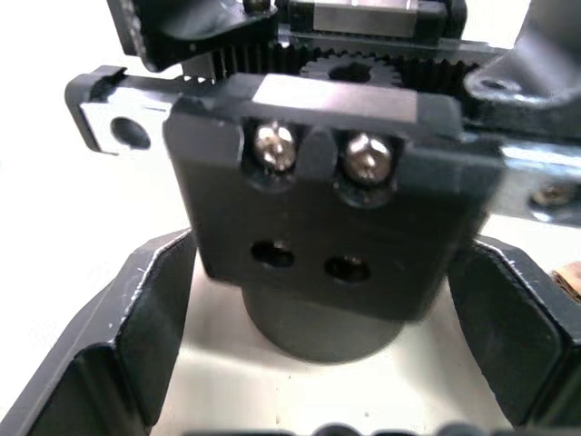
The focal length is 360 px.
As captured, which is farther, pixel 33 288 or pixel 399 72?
pixel 33 288

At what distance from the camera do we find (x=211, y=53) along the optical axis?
0.209 ft

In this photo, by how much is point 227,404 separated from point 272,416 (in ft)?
0.037

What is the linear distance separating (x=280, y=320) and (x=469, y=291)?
0.044m

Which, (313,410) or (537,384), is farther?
(313,410)

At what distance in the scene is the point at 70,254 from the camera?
11.1 cm

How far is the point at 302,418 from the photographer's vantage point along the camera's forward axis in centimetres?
8.3

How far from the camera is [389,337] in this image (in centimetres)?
8.9

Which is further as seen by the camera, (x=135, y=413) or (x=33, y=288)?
(x=33, y=288)

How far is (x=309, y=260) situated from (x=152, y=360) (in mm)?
38

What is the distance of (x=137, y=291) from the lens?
0.211 ft

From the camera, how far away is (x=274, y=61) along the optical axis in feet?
0.219

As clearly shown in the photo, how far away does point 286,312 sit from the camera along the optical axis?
3.11 inches

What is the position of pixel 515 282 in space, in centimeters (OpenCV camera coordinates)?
(4.3, 1.3, 6.8)

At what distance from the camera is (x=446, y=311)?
100 millimetres

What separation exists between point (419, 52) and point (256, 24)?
2.9 centimetres

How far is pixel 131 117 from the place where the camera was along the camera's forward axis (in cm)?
6.1

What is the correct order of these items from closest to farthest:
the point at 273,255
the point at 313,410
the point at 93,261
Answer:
1. the point at 273,255
2. the point at 313,410
3. the point at 93,261

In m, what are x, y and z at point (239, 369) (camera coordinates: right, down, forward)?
(-0.013, 0.039, 0.090)

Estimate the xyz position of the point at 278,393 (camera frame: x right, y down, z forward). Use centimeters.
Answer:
(-0.3, 4.3, 8.7)

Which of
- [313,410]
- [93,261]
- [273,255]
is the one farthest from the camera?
[93,261]

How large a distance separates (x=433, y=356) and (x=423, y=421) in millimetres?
16

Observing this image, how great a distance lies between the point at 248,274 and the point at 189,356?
0.147 feet
